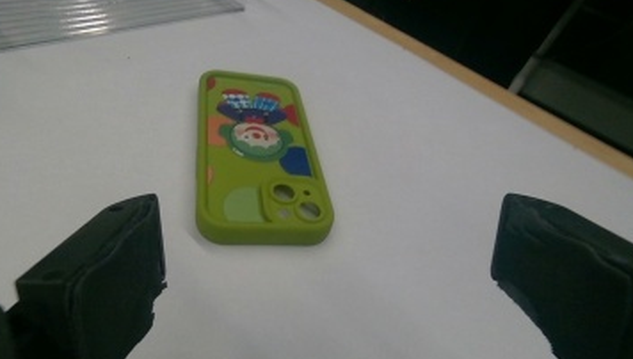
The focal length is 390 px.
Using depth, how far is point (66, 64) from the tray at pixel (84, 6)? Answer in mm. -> 96 millimeters
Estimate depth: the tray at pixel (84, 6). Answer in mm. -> 327 millimeters
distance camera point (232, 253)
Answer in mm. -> 194 millimeters
